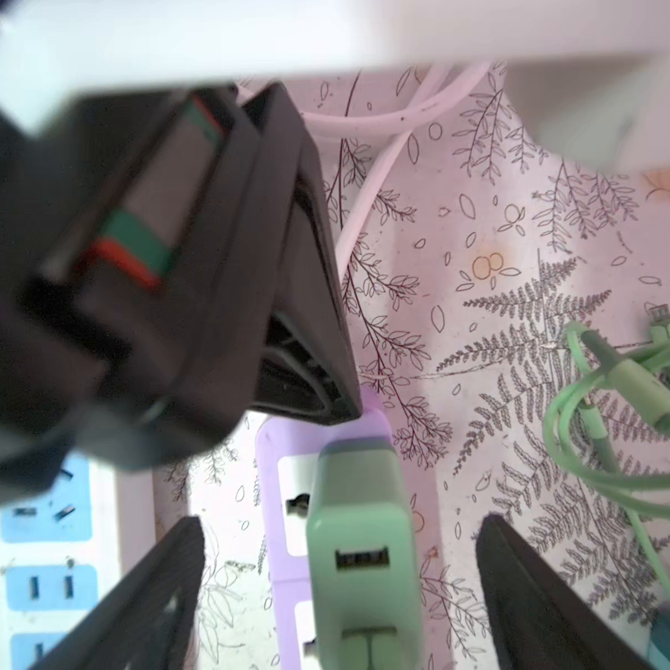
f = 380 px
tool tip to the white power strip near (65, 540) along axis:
2.8 cm
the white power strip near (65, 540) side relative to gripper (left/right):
left
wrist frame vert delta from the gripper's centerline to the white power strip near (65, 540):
3.9 cm down
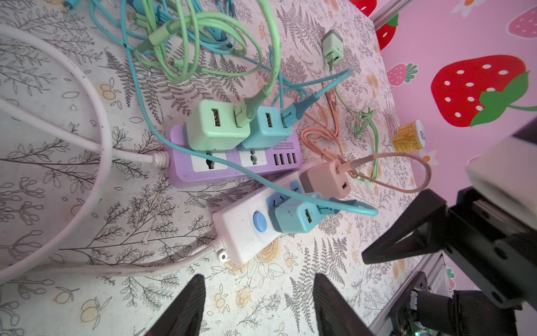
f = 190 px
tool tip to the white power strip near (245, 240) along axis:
7.4 cm
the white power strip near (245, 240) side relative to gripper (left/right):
left
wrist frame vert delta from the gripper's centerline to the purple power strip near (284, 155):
0.5 cm up
